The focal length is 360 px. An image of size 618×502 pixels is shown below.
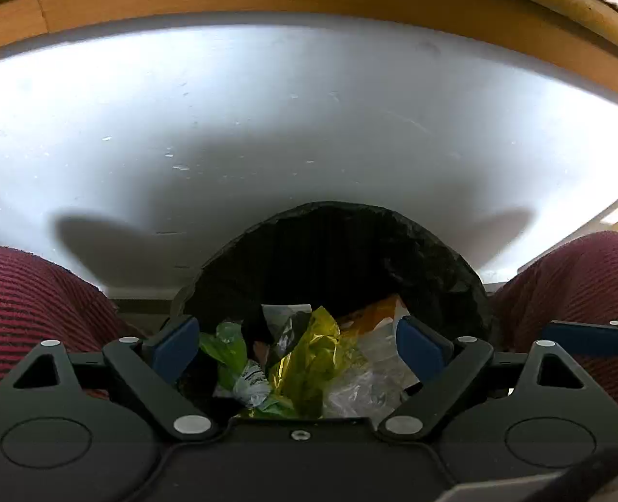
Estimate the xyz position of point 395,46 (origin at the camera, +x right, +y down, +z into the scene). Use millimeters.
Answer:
(57, -133, 204)

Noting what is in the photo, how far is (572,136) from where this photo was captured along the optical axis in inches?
11.40

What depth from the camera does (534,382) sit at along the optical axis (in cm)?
6.8

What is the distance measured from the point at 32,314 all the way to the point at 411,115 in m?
0.301

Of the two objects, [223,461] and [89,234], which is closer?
[223,461]

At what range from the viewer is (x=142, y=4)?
0.138 m

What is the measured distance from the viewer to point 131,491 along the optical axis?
0.133 feet

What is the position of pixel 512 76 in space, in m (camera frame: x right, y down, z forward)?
(0.161, -0.134, 0.225)

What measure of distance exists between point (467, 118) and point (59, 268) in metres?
0.350

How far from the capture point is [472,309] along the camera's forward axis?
0.320 meters

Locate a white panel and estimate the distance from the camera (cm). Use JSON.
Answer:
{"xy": [284, 123], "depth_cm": 26.4}

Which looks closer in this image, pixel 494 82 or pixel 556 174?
pixel 494 82

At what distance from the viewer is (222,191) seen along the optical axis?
334mm

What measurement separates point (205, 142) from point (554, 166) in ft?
1.218

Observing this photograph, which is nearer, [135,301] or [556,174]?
[556,174]

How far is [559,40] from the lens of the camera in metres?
0.161

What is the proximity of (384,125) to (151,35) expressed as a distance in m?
0.187

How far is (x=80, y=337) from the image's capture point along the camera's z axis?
0.645 ft
